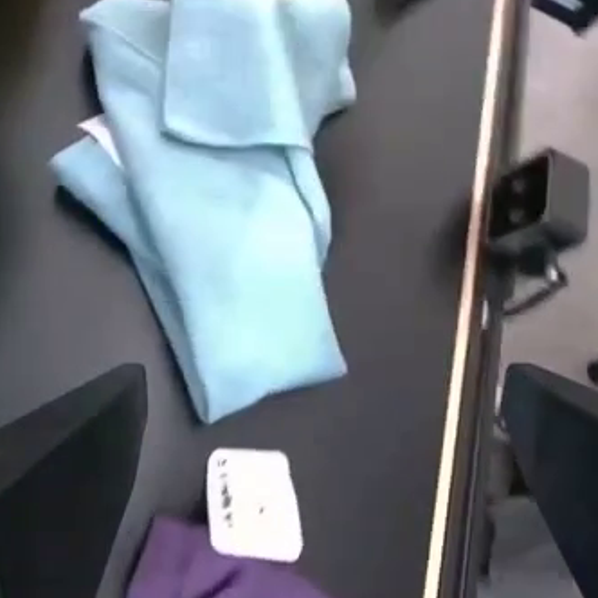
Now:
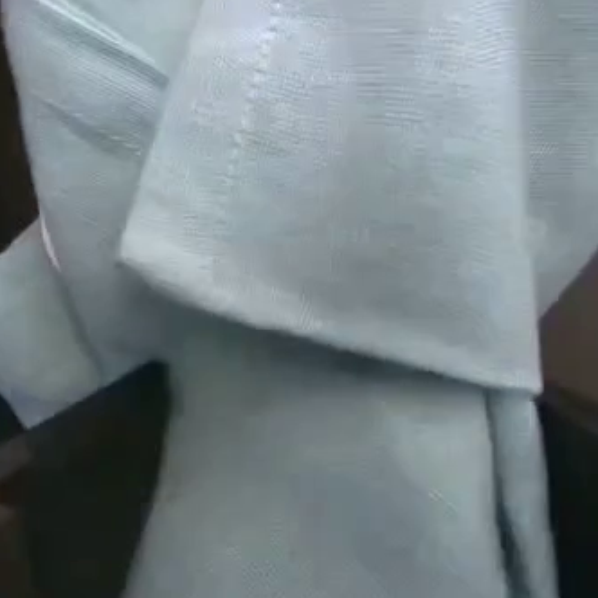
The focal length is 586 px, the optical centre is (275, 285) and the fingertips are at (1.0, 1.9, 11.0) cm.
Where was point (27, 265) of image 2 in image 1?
[90, 145]
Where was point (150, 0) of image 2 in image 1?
[149, 33]
